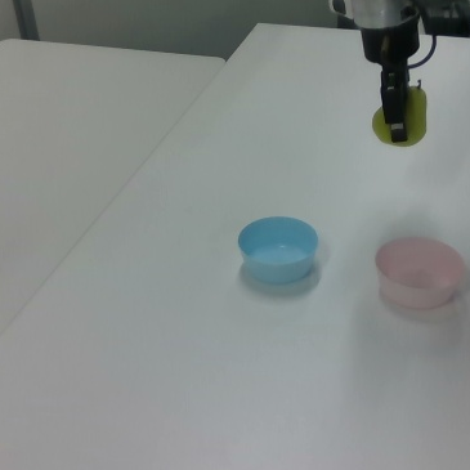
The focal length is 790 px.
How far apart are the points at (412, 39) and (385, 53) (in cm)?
3.9
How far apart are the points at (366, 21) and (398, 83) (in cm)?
9.8
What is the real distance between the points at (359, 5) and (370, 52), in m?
0.070
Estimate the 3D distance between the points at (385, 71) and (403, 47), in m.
0.040
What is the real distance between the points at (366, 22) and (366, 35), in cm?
2.6
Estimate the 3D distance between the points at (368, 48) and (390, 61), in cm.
3.4
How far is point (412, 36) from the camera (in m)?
1.041
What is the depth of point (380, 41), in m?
1.039
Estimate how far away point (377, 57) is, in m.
1.056
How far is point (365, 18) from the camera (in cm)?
102.4
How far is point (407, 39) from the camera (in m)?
1.037
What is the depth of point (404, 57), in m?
1.050
